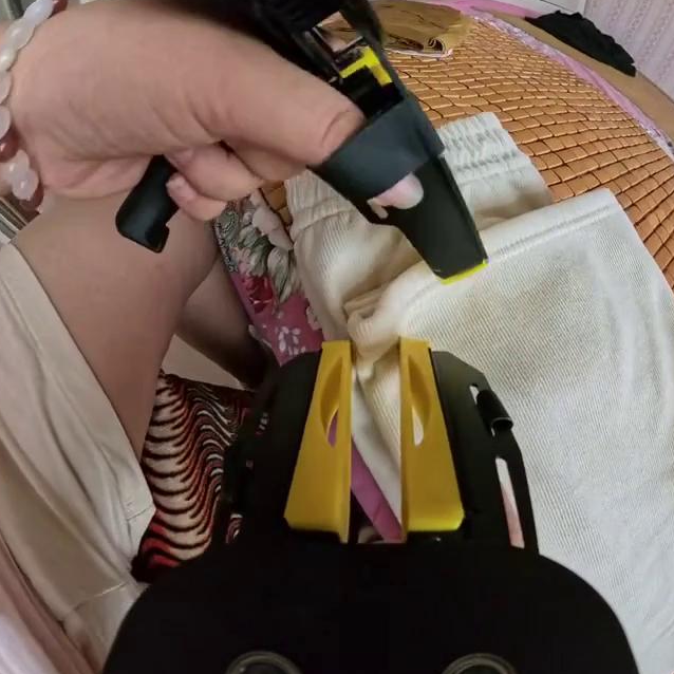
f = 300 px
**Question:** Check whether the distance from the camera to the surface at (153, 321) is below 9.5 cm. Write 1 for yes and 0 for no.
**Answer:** 0

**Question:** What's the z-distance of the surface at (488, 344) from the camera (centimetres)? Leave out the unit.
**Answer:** 15.3

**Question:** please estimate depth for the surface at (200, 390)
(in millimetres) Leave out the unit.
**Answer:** 289

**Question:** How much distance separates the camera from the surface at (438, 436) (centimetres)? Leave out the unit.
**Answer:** 7.4

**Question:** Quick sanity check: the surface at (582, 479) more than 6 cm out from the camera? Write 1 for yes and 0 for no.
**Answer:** 1

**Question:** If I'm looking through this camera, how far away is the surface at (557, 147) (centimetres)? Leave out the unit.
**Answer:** 29.2

